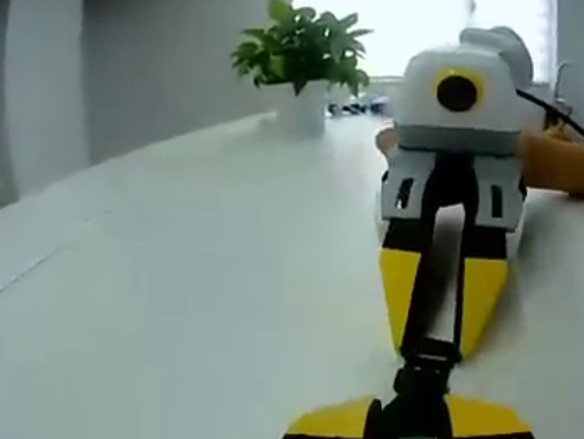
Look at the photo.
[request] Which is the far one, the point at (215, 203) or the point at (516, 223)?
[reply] the point at (215, 203)
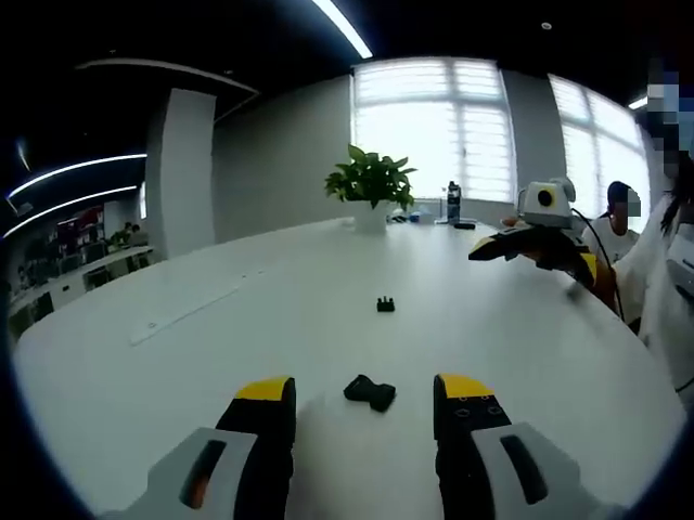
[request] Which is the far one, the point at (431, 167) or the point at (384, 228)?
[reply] the point at (431, 167)
